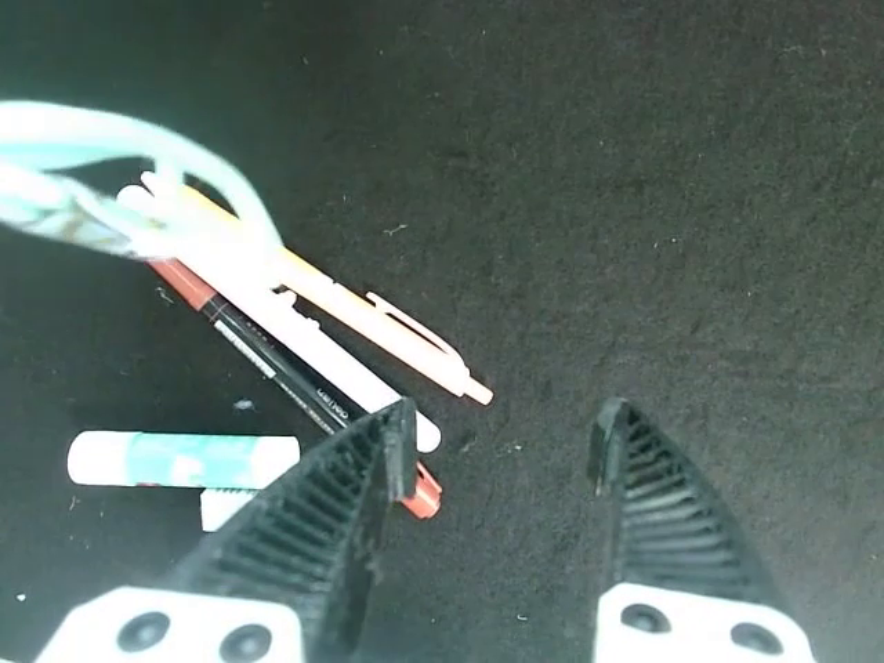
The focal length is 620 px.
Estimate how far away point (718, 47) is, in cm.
22.0
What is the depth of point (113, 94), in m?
0.224
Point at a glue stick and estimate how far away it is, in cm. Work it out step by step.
Pixel: (102, 456)
Edge pixels: (182, 486), (184, 433)
Apparent size = √((184 − 182)² + (486 − 433)²) = 53 px
Real size ≈ 1.9 cm
Depth = focal length × real size ÷ apparent size = 620 × 1.9 ÷ 53 = 22.2 cm
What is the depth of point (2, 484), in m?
0.255
